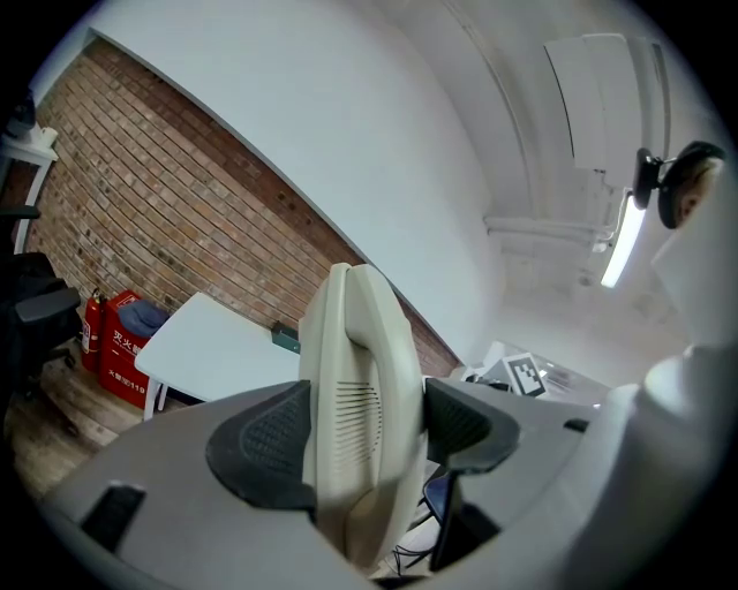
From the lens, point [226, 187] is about 24 inches away.
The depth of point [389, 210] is 39 inches.
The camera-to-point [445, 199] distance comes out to 49 inches.
